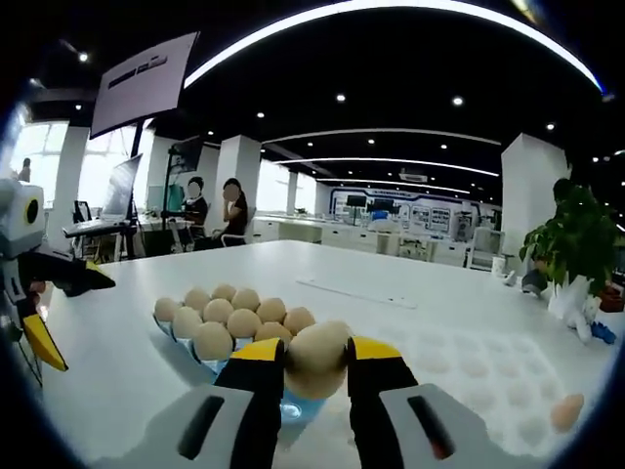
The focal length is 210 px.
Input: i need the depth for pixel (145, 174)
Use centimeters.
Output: 324.7 centimeters
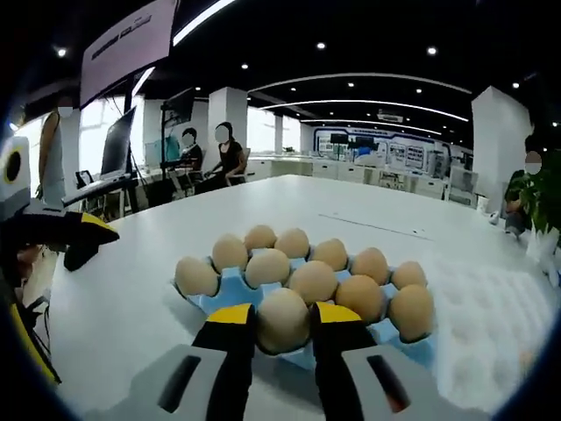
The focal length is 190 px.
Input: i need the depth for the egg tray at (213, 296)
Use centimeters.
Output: 15.3 centimeters
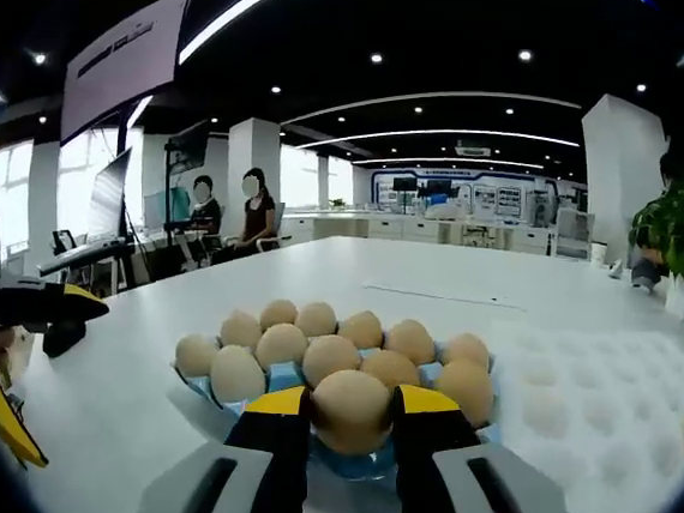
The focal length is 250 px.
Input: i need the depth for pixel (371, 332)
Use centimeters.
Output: 20.5 centimeters
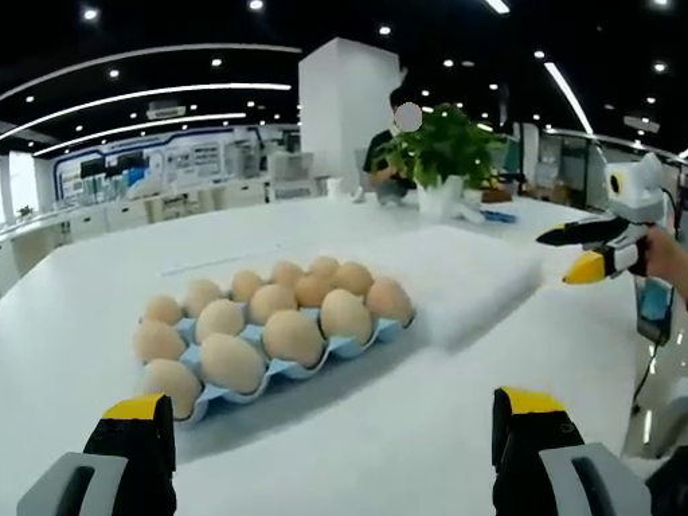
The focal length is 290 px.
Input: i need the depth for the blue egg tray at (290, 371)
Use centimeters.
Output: 18.3 centimeters
